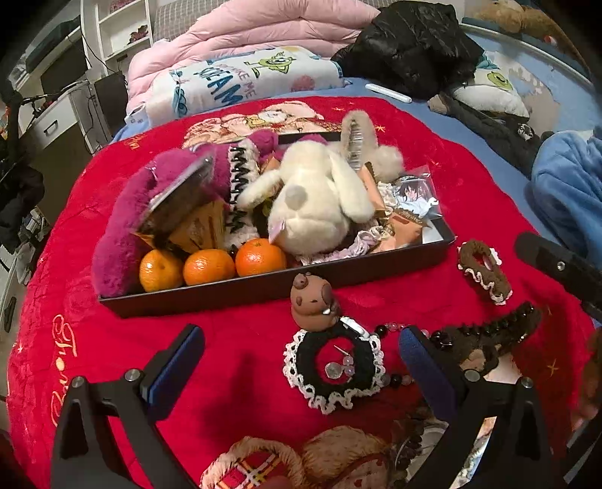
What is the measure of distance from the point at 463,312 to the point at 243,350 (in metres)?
0.185

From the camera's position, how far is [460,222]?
0.226 meters

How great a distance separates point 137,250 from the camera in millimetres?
145

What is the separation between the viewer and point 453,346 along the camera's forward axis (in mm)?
125

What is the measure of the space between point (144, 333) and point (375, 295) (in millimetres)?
195

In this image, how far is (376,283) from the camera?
0.186 m

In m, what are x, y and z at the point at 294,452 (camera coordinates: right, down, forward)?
(-0.005, 0.118, 0.104)

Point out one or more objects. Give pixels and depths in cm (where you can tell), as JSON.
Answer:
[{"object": "small brown figurine", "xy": [312, 301], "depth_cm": 13.9}, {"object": "red blanket", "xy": [233, 338], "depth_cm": 15.7}, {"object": "black lace scrunchie", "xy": [334, 370]}]

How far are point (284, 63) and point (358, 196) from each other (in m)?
0.642

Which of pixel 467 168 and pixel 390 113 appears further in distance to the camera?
pixel 390 113

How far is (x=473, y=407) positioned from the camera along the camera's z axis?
45 millimetres

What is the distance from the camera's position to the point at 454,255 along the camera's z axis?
20.0cm

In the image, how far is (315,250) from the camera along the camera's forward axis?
0.169m

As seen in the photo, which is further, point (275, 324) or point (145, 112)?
point (145, 112)

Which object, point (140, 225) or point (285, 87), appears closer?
point (140, 225)

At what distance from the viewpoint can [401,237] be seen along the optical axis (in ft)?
0.543

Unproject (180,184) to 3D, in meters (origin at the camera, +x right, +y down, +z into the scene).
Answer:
(-0.079, -0.048, 0.129)

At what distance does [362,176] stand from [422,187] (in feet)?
0.222
